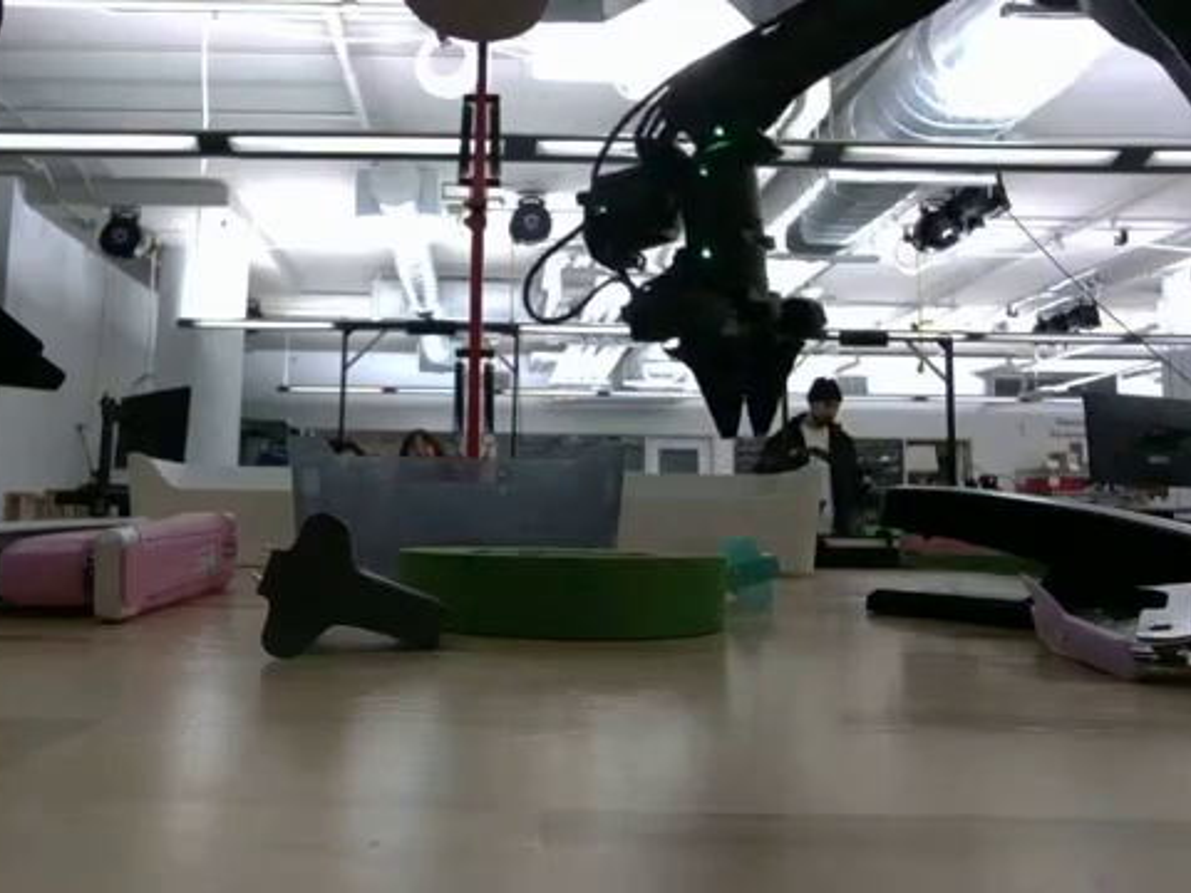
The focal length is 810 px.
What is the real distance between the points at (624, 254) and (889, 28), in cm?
23.1
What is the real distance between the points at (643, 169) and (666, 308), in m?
0.159
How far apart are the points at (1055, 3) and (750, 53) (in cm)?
18.6
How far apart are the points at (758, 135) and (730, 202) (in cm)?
4.9
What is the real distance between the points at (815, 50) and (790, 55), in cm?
1.6
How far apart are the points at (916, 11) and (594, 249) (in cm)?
26.4
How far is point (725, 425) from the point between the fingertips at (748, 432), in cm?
2.9
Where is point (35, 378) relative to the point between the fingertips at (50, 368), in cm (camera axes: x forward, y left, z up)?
2.1, 1.9, -0.3
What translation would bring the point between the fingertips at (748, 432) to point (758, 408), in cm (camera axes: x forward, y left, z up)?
1.7, -1.3, 1.9
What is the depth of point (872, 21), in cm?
53.9
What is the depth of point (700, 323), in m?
0.526
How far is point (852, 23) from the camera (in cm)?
54.0
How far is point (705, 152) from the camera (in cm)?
59.1
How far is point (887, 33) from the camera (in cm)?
55.5
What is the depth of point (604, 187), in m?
0.661
